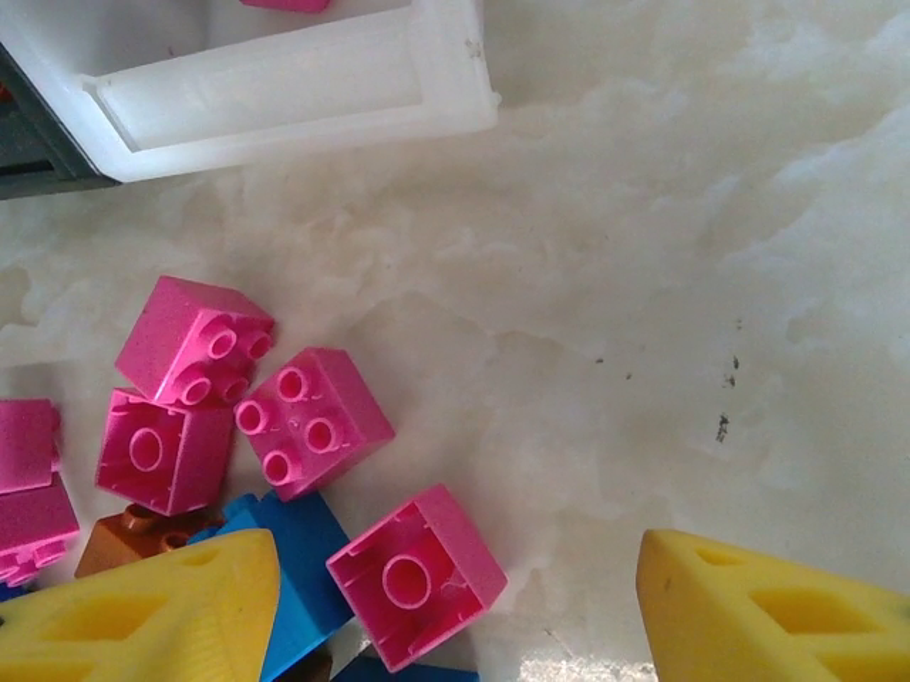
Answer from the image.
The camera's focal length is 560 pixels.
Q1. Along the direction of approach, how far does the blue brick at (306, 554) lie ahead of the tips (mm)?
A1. 40mm

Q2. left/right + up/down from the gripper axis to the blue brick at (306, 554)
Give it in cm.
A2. left 4.0cm, down 4.1cm

